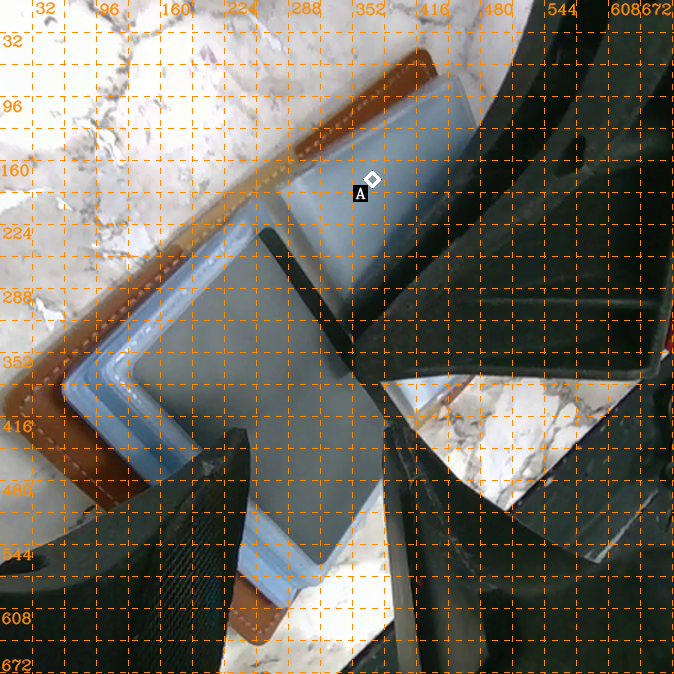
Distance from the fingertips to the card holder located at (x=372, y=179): 3.3 inches.
